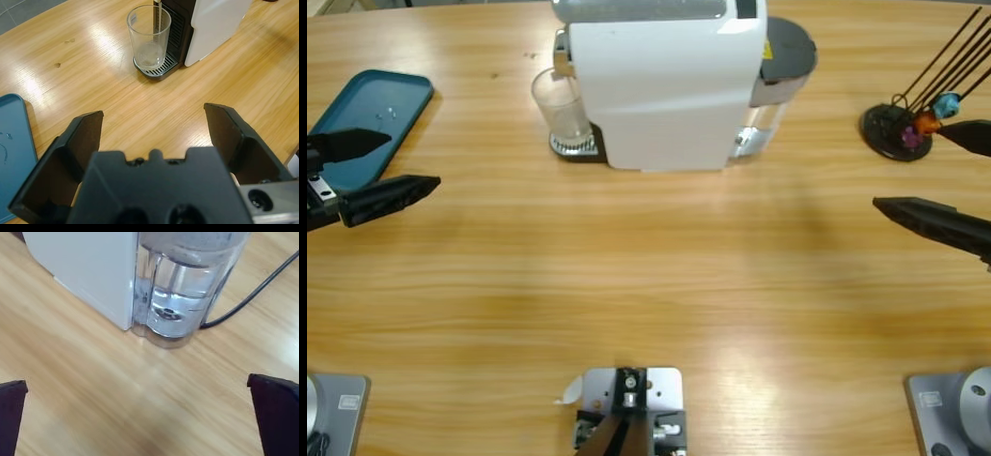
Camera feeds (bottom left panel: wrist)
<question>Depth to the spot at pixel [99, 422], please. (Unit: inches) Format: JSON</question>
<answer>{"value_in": 11.5}</answer>
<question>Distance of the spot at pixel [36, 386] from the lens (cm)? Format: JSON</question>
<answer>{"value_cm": 30.6}</answer>
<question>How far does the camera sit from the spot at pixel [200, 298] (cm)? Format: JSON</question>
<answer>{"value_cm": 28.9}</answer>
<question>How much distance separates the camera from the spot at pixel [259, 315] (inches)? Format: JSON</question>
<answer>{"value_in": 15.4}</answer>
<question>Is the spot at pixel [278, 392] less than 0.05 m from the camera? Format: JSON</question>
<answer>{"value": false}</answer>
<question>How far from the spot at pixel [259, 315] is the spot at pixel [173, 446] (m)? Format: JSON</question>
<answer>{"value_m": 0.211}</answer>
